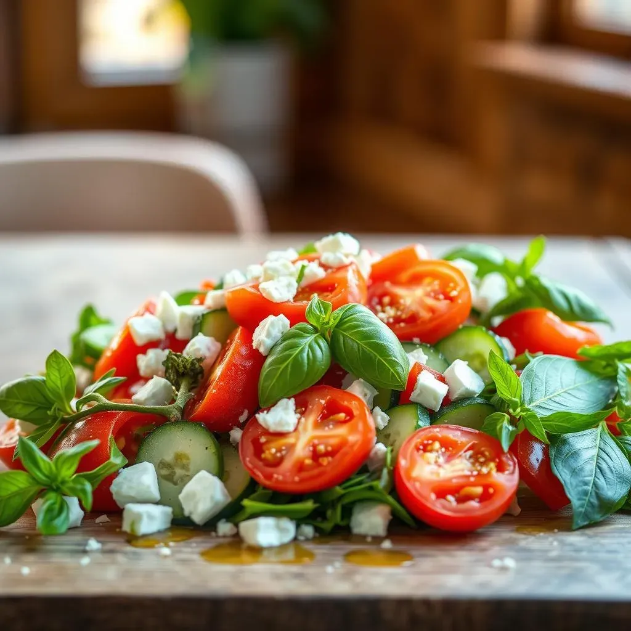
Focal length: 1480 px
Q: Let me know the depth of the basil leaf at (564, 387). [centimeters] Answer in JSON.
A: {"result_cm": 51.3}
Q: Depth to point (297, 291), please. [centimeters] Answer in JSON.
A: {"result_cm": 52.7}
Q: Say the depth of the cucumber slice at (180, 457). [centimeters] Answer in JSON.
A: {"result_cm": 48.4}
Q: Looking at this photo, what's the depth of the oil droplet at (257, 554) (centimeters)? Answer in JSON.
A: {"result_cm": 46.2}
Q: What's the distance to the feta cheese cube at (267, 531) from the camera position (centimeters)? Answer in JSON.
A: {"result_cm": 46.7}
Q: Looking at this photo, what's the depth of the halved cherry tomato at (295, 309) (centimeters)? Answer in JSON.
A: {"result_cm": 51.0}
